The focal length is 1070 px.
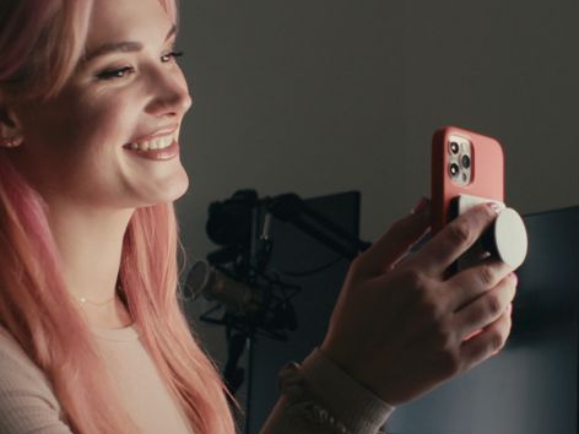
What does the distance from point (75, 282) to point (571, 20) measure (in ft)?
4.67

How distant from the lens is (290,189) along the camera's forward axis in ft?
8.00

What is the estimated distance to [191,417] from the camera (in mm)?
1131

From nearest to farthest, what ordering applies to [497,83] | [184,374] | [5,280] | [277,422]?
[277,422] → [5,280] → [184,374] → [497,83]

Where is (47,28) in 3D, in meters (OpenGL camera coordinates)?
(-0.21, 0.16, -0.96)

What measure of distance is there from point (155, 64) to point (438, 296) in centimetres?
44

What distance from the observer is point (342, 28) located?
7.96 feet

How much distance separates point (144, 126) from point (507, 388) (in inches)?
30.8

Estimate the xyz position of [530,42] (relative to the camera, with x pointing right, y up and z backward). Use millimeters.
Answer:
(499, 362, -2183)

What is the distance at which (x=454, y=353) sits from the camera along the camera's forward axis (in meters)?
0.71

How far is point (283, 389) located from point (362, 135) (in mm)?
1696

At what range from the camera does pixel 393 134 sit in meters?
2.34

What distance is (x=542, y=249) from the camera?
5.08 ft

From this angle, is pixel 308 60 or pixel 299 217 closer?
pixel 299 217

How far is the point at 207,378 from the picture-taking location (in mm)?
1204

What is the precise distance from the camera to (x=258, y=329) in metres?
2.00

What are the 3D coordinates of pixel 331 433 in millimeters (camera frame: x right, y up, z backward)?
(28, -143, -699)

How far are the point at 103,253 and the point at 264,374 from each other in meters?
1.08

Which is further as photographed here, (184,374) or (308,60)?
(308,60)

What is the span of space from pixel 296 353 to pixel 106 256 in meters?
0.96

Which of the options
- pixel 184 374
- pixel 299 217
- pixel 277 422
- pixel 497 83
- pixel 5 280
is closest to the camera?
pixel 277 422

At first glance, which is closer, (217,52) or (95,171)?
(95,171)

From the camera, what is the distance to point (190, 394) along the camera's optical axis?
1.15 meters
